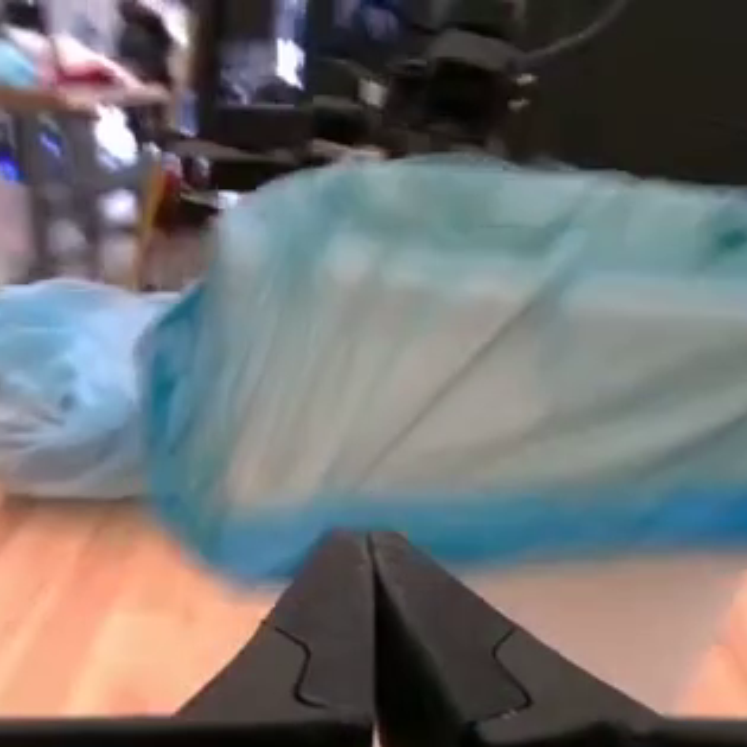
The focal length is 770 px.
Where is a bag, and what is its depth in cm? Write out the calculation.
Pixel: (43, 335)
Opposite edges: (28, 494), (60, 281)
Size in pixels = sqrt((60 - 28)^2 + (494 - 281)^2) = 215 px
True size: about 17.9 cm
Depth = focal length * true size / size in pixels = 770 * 17.9 / 215 = 64.1 cm
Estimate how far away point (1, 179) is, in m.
2.567
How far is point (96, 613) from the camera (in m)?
0.493
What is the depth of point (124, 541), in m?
0.569
